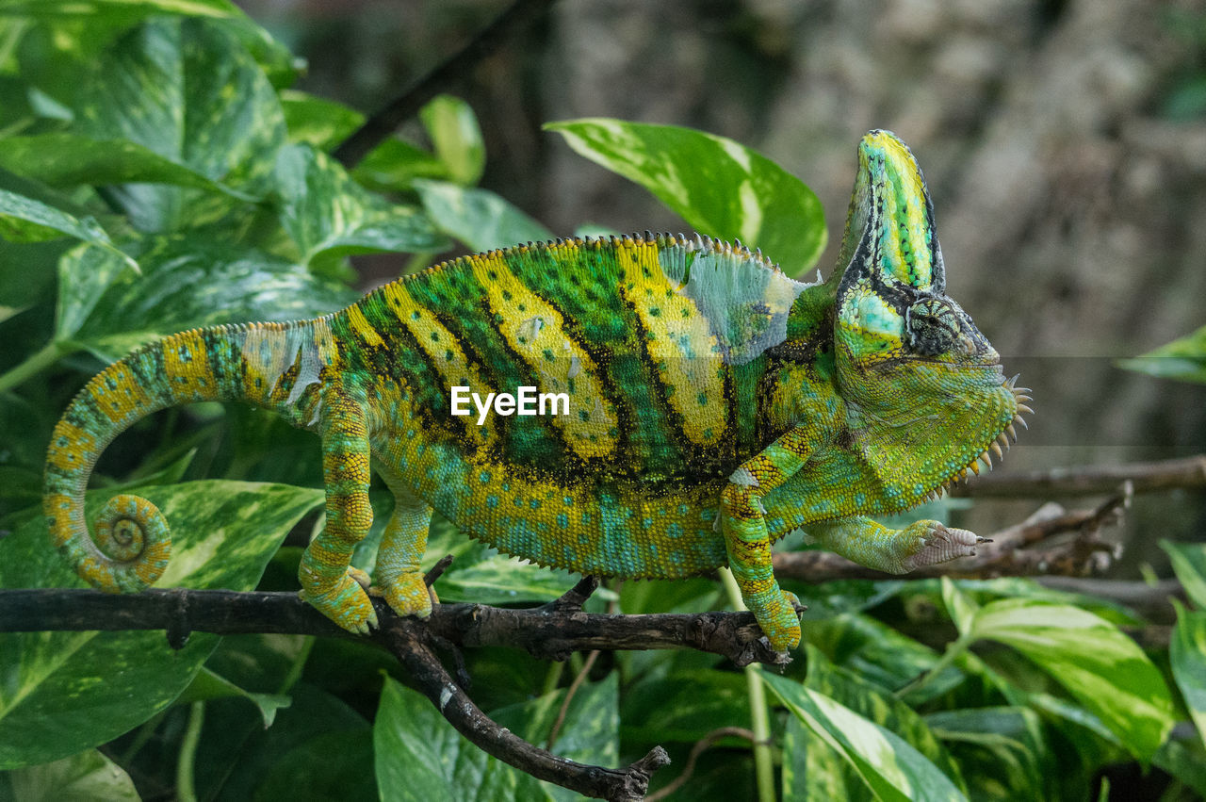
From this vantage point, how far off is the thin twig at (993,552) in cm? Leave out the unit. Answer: 43.6
